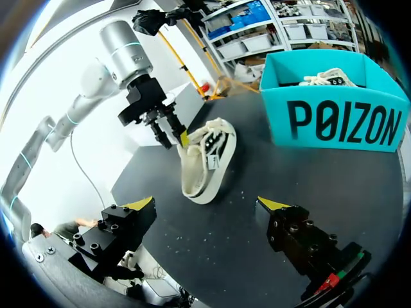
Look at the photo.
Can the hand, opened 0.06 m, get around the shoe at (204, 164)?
No
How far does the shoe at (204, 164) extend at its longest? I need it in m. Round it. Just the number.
0.22
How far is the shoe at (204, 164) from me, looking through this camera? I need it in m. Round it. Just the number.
0.30
